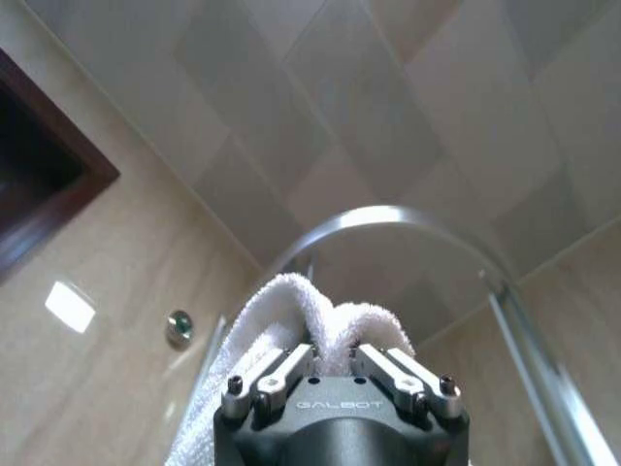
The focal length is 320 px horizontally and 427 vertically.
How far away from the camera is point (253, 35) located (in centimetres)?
104.3

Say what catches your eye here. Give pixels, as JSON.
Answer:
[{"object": "white terry towel", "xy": [320, 329]}]

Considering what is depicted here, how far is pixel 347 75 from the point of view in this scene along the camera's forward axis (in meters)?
1.07

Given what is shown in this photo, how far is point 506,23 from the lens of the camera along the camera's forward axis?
3.196 ft

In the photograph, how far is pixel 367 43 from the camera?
1.03m

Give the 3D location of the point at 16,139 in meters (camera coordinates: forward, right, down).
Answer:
(0.974, -0.926, -0.231)

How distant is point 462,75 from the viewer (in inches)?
41.14

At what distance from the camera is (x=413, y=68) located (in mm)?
1049

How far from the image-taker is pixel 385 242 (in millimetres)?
1309

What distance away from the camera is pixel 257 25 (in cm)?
103.2
